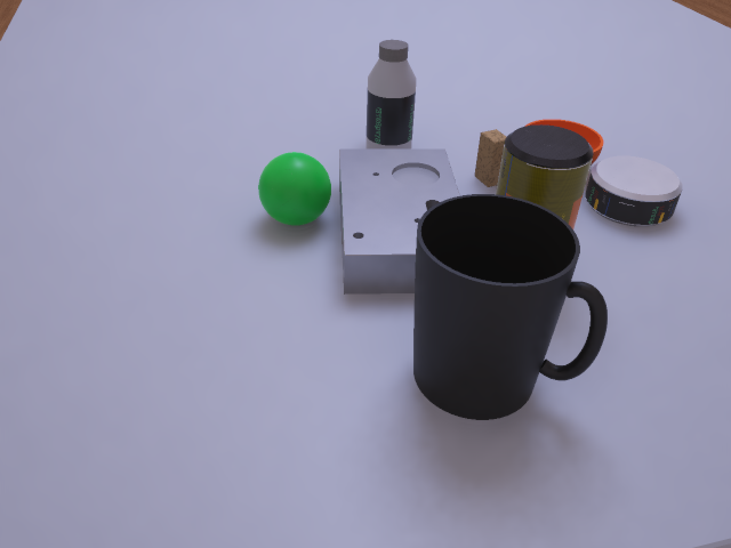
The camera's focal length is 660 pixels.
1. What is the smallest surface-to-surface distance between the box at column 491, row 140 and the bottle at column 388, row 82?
84 mm
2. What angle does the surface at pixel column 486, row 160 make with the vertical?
1°
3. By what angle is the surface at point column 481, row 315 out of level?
88°
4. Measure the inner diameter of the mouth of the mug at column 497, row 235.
93 mm
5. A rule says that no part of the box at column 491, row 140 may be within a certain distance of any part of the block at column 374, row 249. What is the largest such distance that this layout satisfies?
39 mm
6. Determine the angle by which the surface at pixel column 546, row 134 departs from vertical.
90°
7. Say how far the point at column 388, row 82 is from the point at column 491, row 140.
122 mm
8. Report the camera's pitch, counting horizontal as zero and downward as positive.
38°
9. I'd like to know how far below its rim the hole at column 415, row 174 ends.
5 mm
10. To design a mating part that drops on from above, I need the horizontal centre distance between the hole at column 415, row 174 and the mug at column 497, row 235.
219 mm
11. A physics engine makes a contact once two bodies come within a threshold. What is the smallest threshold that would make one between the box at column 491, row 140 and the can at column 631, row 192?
82 mm
